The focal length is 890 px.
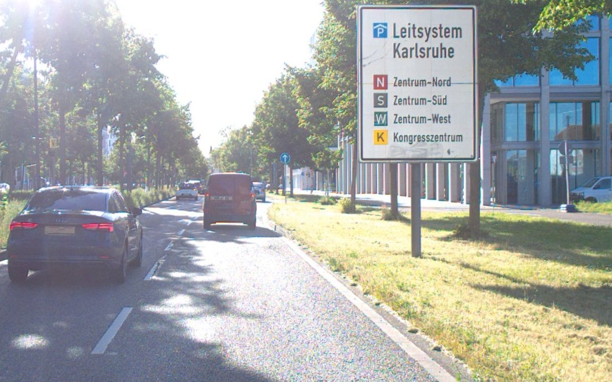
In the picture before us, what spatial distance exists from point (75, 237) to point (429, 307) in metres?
4.79

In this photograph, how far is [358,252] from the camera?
17.9 metres

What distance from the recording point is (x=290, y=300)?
475 inches

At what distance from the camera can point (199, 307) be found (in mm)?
11218

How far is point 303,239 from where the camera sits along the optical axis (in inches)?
883

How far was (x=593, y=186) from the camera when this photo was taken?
2191 inches

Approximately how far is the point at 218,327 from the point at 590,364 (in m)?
3.89

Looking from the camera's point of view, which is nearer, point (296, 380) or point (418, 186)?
point (296, 380)

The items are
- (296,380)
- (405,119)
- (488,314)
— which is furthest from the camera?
(405,119)

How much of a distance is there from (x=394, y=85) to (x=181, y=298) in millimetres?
7442

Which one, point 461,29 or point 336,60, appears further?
point 336,60

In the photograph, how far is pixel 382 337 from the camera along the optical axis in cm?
937

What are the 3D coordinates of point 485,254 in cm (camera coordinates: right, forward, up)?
(366, 1857, -124)

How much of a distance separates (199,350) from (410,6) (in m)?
14.6

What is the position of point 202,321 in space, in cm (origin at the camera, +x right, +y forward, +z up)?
(-119, 1025, -144)

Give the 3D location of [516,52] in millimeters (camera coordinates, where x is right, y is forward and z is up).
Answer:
(4611, 19969, 2919)

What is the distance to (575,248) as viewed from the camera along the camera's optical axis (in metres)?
20.6

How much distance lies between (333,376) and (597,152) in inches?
2287

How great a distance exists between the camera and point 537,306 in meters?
11.2

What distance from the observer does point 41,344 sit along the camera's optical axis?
849cm

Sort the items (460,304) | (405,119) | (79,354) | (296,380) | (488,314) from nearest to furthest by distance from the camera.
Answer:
(296,380) → (79,354) → (488,314) → (460,304) → (405,119)

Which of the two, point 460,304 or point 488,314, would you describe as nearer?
point 488,314

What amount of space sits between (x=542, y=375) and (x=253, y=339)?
10.0 ft
